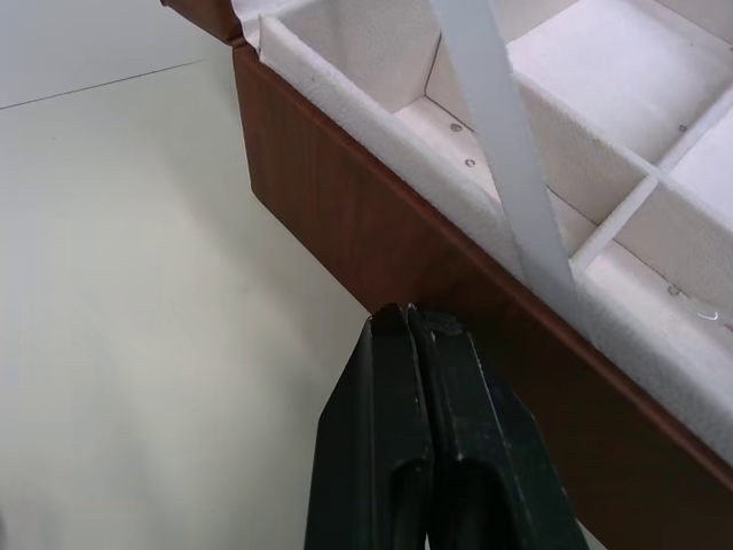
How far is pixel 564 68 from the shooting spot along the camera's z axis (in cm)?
18.6

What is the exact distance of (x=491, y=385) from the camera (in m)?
0.069

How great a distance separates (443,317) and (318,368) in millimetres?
50

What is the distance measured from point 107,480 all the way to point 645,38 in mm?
263

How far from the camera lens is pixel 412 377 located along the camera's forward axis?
68 mm

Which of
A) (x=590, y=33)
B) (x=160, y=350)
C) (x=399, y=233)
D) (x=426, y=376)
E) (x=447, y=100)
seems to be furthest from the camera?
(x=590, y=33)

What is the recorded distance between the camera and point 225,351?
12.1cm

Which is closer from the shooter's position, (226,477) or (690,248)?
(226,477)

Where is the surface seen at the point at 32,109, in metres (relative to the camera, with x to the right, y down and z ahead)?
(-0.117, -0.058, 0.155)

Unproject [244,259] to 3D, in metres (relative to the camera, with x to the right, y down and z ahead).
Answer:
(-0.036, -0.004, 0.135)

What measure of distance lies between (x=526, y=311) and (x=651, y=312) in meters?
0.086

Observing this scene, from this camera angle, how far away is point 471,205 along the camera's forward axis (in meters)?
0.081

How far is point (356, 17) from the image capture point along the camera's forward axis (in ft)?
0.368

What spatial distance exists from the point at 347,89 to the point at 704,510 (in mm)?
100

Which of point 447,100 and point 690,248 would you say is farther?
point 447,100

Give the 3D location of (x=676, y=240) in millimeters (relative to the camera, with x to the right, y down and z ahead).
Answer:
(92, -10, 132)

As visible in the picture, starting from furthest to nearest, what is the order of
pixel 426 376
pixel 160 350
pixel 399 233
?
pixel 160 350, pixel 399 233, pixel 426 376

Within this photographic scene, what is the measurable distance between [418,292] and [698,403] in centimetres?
5.1

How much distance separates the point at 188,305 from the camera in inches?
4.98

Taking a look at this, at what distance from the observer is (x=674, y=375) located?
69mm

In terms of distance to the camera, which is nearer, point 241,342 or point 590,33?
point 241,342

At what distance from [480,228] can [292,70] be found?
0.170 ft

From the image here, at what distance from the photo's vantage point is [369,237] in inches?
4.06
